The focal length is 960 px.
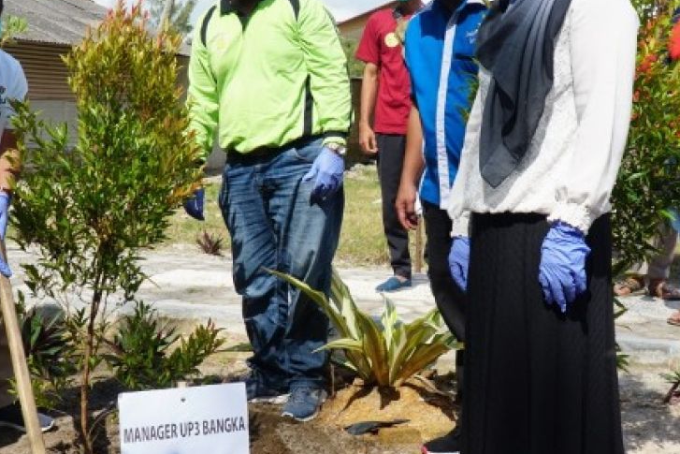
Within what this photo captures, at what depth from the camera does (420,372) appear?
15.5ft

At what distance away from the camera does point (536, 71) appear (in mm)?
2611

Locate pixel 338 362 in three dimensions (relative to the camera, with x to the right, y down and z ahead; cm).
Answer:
(-1, 68, 488)

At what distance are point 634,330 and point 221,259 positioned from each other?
4.65 metres

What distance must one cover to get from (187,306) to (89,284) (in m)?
2.78

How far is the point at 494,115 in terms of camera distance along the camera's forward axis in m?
2.78

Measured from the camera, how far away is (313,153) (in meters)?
4.47

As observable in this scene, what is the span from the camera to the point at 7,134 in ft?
13.9

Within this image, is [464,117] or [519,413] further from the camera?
[464,117]

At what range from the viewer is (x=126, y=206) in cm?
355

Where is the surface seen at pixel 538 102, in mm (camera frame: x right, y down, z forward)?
(547, -343, 2634)

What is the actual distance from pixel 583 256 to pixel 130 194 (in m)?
1.73

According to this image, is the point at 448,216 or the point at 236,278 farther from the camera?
the point at 236,278

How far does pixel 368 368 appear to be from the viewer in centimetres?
465

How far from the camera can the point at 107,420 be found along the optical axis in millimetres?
4452

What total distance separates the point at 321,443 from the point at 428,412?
56 centimetres

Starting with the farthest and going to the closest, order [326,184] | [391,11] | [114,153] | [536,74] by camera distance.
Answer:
[391,11]
[326,184]
[114,153]
[536,74]

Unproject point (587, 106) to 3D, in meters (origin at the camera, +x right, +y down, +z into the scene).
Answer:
(0.65, -0.32, 2.52)

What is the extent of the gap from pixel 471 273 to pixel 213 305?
4201mm

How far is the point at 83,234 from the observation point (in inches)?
141

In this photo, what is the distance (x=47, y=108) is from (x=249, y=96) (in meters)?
16.4

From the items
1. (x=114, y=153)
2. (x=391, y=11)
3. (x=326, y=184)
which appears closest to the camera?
(x=114, y=153)

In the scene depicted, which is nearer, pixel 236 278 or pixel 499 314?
pixel 499 314
